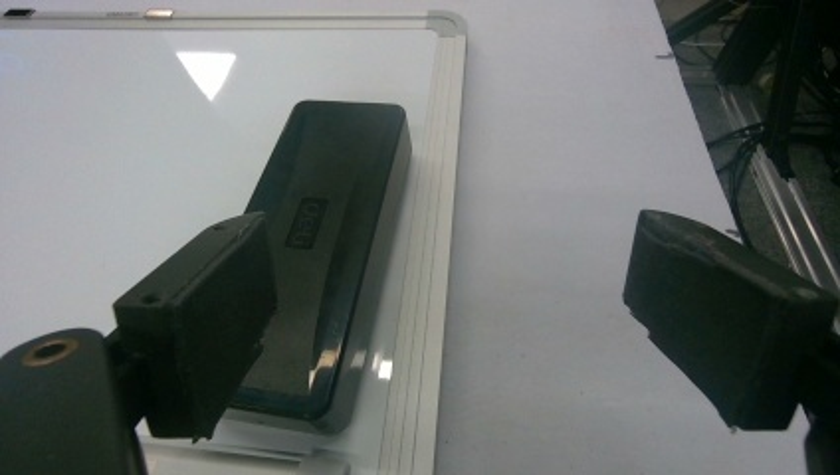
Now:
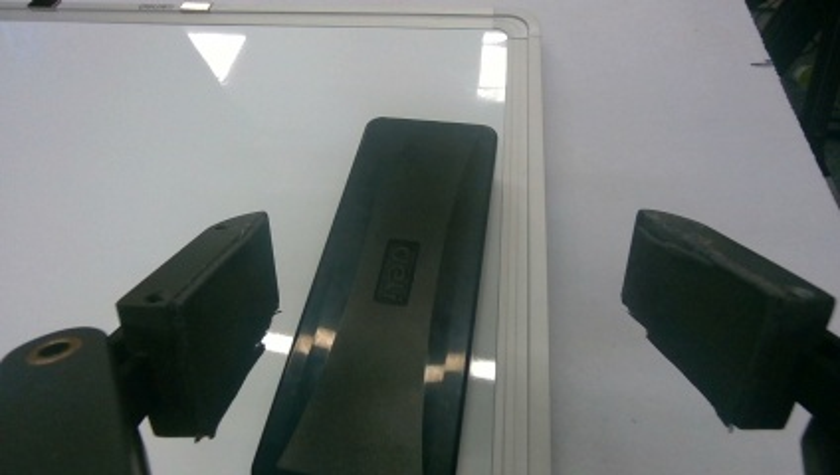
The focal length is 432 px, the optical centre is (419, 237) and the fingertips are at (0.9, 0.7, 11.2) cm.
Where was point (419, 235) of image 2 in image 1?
[328, 194]
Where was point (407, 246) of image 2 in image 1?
[317, 203]
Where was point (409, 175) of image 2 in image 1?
[324, 146]
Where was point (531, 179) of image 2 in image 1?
[446, 154]
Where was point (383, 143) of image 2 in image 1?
[305, 120]
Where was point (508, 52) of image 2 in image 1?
[436, 49]
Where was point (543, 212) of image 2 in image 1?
[452, 182]
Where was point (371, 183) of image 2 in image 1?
[292, 153]
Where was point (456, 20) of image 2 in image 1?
[394, 21]
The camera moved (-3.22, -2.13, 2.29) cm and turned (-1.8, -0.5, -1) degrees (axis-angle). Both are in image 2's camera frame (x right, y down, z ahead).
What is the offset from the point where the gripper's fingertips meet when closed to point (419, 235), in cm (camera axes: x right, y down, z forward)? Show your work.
In image 1: (328, 194)
Lens distortion: small
Without the rotation = (328, 194) rotated by (1.8, 0.5, 1) degrees = (332, 179)
Disparity in x = 332 - 419 = -87 px
Pixels from centre = 332 - 419 = -87 px
Depth = (focal length * move right - pixels from centre * move ahead) / disparity = (432 * (-3.22) - (-87) * 2.29) / (-87) = (-1391.04 - (-199.23)) / (-87) = -1191.81 / (-87) = 13.7 cm
Right of the camera = (x - centre x) * depth / focal length = (419 - 419) * 13.7 / 432 = 0.0 cm
Down from the camera = (y - centre y) * depth / focal length = (235 - 237) * 13.7 / 432 = -0.1 cm
Offset = (right, down, depth) - fingertips = (0.0, -0.1, 13.7) - (0.9, 0.7, 11.2) = (-0.9, -0.8, 2.5) cm
Between the fingers? no
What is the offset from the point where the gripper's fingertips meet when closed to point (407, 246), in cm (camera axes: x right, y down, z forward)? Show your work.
In image 1: (317, 203)
Lens distortion: small
Without the rotation = (317, 203) rotated by (1.8, 0.5, 1) degrees = (321, 188)
Disparity in x = 321 - 407 = -86 px
Pixels from centre = 321 - 419 = -98 px
Depth = (focal length * move right - pixels from centre * move ahead) / disparity = (432 * (-3.22) - (-98) * 2.29) / (-86) = (-1391.04 - (-224.42)) / (-86) = -1166.62 / (-86) = 13.6 cm
Right of the camera = (x - centre x) * depth / focal length = (407 - 419) * 13.6 / 432 = -0.4 cm
Down from the camera = (y - centre y) * depth / focal length = (246 - 237) * 13.6 / 432 = 0.3 cm
Offset = (right, down, depth) - fingertips = (-0.4, 0.3, 13.6) - (0.9, 0.7, 11.2) = (-1.3, -0.4, 2.4) cm
Between the fingers? no
